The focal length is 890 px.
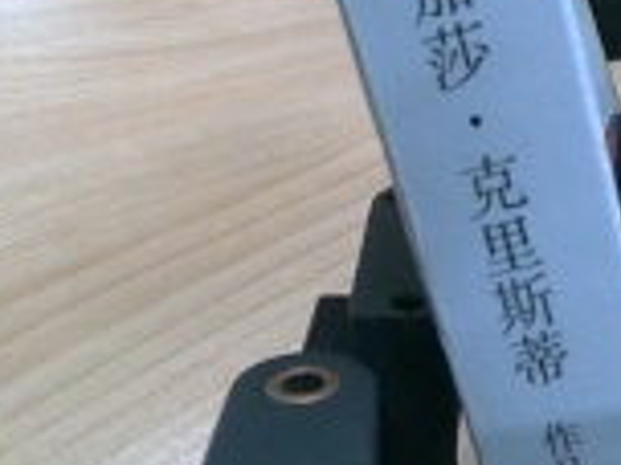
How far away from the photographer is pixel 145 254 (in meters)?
0.267

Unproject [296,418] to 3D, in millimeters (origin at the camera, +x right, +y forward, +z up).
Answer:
(-1, 71, -15)

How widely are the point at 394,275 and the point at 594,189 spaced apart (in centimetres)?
2.8

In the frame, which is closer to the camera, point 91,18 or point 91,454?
point 91,454

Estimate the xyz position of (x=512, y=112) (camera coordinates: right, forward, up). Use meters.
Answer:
(0.016, 0.067, 0.009)

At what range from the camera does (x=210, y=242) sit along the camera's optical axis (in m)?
0.276

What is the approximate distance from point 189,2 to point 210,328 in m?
0.189

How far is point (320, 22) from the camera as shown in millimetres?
403

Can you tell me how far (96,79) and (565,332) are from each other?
0.284m

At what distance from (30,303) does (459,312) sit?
0.191 meters

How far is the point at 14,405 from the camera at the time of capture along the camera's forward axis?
21.9 centimetres

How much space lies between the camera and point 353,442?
0.067 meters

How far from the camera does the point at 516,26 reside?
2.58 inches

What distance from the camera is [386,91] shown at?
0.069 m

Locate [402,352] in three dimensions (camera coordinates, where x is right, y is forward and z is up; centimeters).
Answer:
(0.9, 8.2, -1.1)

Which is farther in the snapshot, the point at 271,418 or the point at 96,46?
the point at 96,46

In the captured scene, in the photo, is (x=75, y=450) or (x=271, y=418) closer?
(x=271, y=418)

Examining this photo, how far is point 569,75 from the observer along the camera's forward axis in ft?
0.215

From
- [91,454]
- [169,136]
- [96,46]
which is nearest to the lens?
[91,454]

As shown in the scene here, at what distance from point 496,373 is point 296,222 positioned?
8.71 inches

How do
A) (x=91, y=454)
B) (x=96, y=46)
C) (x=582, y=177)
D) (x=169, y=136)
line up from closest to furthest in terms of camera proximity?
1. (x=582, y=177)
2. (x=91, y=454)
3. (x=169, y=136)
4. (x=96, y=46)

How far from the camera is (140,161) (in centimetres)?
29.9

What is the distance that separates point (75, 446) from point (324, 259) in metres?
0.098
